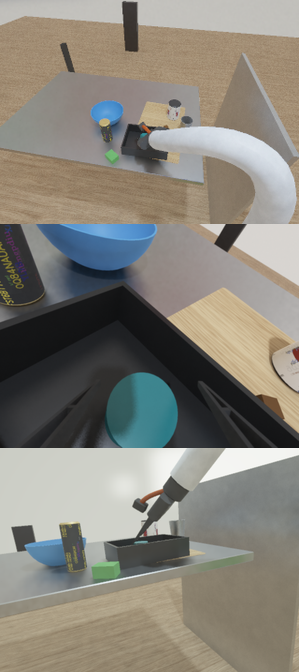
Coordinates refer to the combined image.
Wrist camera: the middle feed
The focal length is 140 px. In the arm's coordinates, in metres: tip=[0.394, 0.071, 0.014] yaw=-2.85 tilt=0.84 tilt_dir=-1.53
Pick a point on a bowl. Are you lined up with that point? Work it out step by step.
Bowl: at (100, 246)
Where the gripper would land if it went straight down: (146, 386)
Offset right in the picture ≈ -0.066 m
Offset up in the picture ≈ 0.163 m
Picture right, in the arm's axes = (cos(yaw), sin(yaw)) = (cos(-2.85), sin(-2.85)) = (-0.958, -0.287)
Picture up, in the arm's axes = (-sin(yaw), cos(yaw)) = (0.287, -0.958)
Move = offset right × picture right + offset up × picture up = -0.066 × (-0.958, -0.287) + 0.163 × (0.287, -0.958) = (0.110, -0.137) m
New position = tip + move = (0.394, 0.071) + (0.110, -0.137) = (0.504, -0.066) m
Distance to move = √(0.110² + (-0.137)²) = 0.176 m
Lined up (within 0.02 m)? 0.176 ≥ 0.02, so no
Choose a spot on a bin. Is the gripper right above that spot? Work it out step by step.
Bin: at (109, 353)
Where the gripper would land if it went straight down: (146, 386)
Offset right in the picture ≈ -0.032 m
Offset up in the picture ≈ 0.046 m
Picture right, in the arm's axes = (cos(yaw), sin(yaw)) = (cos(-2.85), sin(-2.85)) = (-0.958, -0.287)
Picture up, in the arm's axes = (-sin(yaw), cos(yaw)) = (0.287, -0.958)
Move = offset right × picture right + offset up × picture up = -0.032 × (-0.958, -0.287) + 0.046 × (0.287, -0.958) = (0.044, -0.035) m
New position = tip + move = (0.394, 0.071) + (0.044, -0.035) = (0.438, 0.036) m
Distance to move = √(0.044² + (-0.035)²) = 0.056 m
Lined up (within 0.02 m)? 0.056 ≥ 0.02, so no
